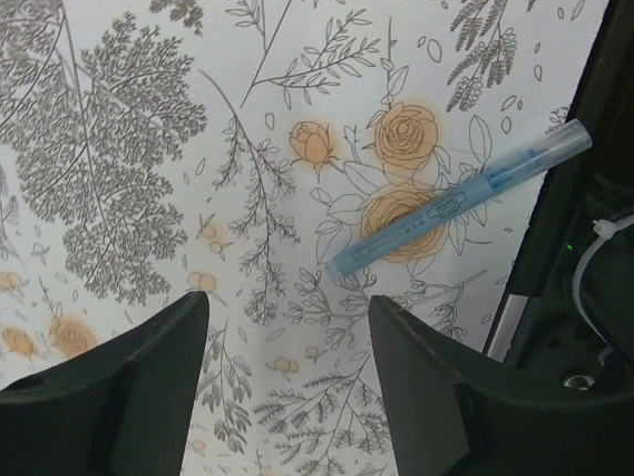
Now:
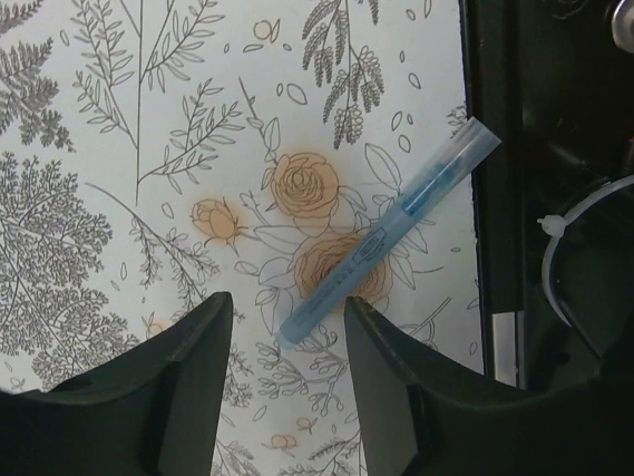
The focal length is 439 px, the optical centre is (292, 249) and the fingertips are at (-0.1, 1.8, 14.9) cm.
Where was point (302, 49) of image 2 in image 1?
[457, 11]
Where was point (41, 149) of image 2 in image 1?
[167, 22]
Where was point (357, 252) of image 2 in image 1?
[432, 207]
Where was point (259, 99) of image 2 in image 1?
[399, 44]
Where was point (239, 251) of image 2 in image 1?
[321, 179]
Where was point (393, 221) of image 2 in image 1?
[475, 189]
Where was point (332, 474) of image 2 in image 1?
[318, 404]
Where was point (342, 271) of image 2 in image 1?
[413, 221]
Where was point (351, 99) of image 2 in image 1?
[479, 71]
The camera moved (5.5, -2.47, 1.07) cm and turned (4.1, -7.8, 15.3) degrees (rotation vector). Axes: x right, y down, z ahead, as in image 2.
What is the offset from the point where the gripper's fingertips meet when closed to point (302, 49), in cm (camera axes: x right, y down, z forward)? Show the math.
In image 1: (457, 11)
Lens distortion: small
Corrected for the turn = (457, 11) rotated by (-4.1, 7.8, -15.3) degrees = (453, -4)
Parallax in x = 453 − 302 = 151 px
Pixels from centre = 453 − 292 = 161 px
Depth = (focal length × move right − pixels from centre × move ahead) ÷ parallax = (439 × 5.5 − 161 × 1.07) ÷ 151 = (2414.5 − 172.27) ÷ 151 = 2242.23 ÷ 151 = 14.8 cm
Right of the camera = (x − centre x) × depth ÷ focal length = (302 − 292) × 14.8 ÷ 439 = 0.3 cm
Down from the camera = (y − centre y) × depth ÷ focal length = (49 − 249) × 14.8 ÷ 439 = -6.7 cm
Offset = (right, down, depth) − fingertips = (0.3, -6.7, 14.8) − (-0.1, 1.8, 14.9) = (0.4, -8.5, -0.1) cm
Would the fingertips close on that exact spot? no
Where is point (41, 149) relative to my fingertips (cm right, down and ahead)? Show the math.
In image 1: (167, 22)
Lens distortion: small
Corrected for the turn = (167, 22) rotated by (-4.1, 7.8, -15.3) degrees = (184, 98)
Parallax in x = 184 − 41 = 143 px
Pixels from centre = 184 − 292 = -108 px
Depth = (focal length × move right − pixels from centre × move ahead) ÷ parallax = (439 × 5.5 − (-108) × 1.07) ÷ 143 = (2414.5 − (-115.56)) ÷ 143 = 2530.06 ÷ 143 = 17.7 cm
Right of the camera = (x − centre x) × depth ÷ focal length = (41 − 292) × 17.7 ÷ 439 = -10.1 cm
Down from the camera = (y − centre y) × depth ÷ focal length = (149 − 249) × 17.7 ÷ 439 = -4.0 cm
Offset = (right, down, depth) − fingertips = (-10.1, -4.0, 17.7) − (-0.1, 1.8, 14.9) = (-10.0, -5.8, 2.8) cm
Would the fingertips close on that exact spot? no
